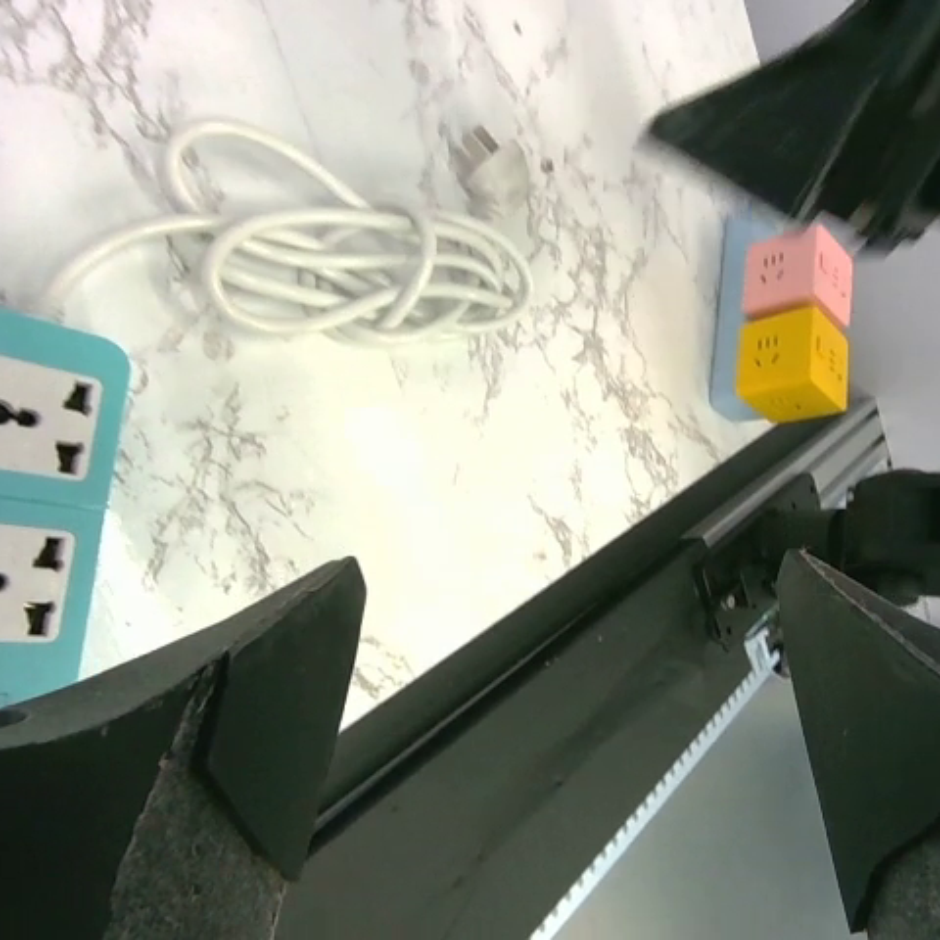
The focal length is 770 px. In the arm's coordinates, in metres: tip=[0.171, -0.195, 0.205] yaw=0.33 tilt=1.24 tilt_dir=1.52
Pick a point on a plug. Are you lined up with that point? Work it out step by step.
Plug: pixel (492, 167)
Spot straight below the gripper: (176, 594)
Error right in the picture ≈ 0.123 m
Error up in the picture ≈ 0.218 m
Picture right, in the arm's axes = (cos(yaw), sin(yaw)) = (cos(0.33), sin(0.33)) = (0.946, 0.324)
Picture up, in the arm's axes = (-sin(yaw), cos(yaw)) = (-0.324, 0.946)
Move = error right × picture right + error up × picture up = 0.123 × (0.946, 0.324) + 0.218 × (-0.324, 0.946) = (0.046, 0.246) m
Goal = tip + move = (0.171, -0.195) + (0.046, 0.246) = (0.217, 0.051) m
Distance to move = √(0.046² + 0.246²) = 0.250 m
Lined up (within 0.02 m)? 0.250 ≥ 0.02, so no
